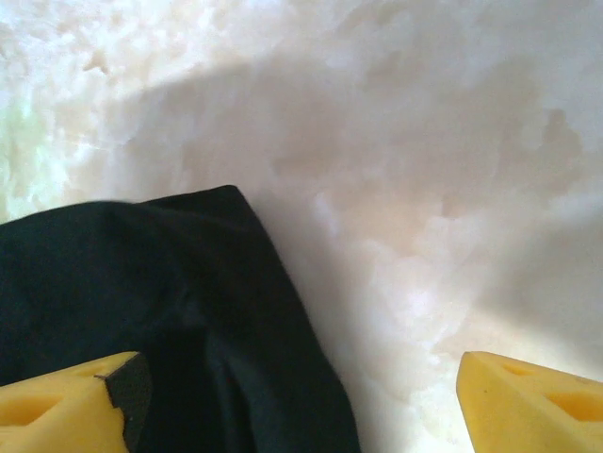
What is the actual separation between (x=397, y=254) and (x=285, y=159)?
0.191ft

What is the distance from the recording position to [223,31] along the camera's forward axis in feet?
0.543

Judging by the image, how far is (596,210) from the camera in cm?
9.5

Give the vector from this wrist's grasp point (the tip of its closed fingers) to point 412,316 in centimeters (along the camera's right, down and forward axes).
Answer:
(3.6, -0.7, 2.8)

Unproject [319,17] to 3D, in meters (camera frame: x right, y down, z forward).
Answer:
(0.007, -0.080, 0.139)

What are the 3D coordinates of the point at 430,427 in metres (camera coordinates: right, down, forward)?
(0.042, 0.064, 0.119)

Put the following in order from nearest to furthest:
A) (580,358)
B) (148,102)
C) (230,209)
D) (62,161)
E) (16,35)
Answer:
(580,358) → (230,209) → (148,102) → (62,161) → (16,35)

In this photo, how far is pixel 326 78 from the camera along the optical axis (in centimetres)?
13.8

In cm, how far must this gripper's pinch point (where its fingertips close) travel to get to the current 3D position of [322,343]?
4.8

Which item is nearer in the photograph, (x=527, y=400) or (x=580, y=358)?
(x=527, y=400)

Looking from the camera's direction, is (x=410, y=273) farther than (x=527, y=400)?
Yes

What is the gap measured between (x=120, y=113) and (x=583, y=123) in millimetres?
215

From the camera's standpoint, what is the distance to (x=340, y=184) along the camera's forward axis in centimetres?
13.5

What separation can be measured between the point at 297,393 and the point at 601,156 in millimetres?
110

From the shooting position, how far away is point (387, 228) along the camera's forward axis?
12.6 cm

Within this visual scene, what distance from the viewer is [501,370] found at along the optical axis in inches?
3.07

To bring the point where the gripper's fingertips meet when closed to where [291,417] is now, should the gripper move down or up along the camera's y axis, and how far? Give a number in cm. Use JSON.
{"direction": "down", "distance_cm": 2.3}

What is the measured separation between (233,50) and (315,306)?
116 millimetres

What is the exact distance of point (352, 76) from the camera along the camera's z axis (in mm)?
132

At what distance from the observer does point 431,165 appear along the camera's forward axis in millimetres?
118

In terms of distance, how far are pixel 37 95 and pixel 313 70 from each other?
9.28 inches

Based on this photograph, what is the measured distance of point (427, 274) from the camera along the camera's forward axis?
11.9 centimetres

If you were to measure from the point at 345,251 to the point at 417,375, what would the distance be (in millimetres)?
48

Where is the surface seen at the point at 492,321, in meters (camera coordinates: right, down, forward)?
(0.056, 0.027, 0.109)

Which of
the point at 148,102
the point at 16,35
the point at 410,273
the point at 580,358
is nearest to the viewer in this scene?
the point at 580,358

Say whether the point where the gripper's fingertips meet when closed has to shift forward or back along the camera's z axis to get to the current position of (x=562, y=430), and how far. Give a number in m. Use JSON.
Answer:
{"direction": "back", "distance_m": 0.035}

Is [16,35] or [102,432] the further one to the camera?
[16,35]
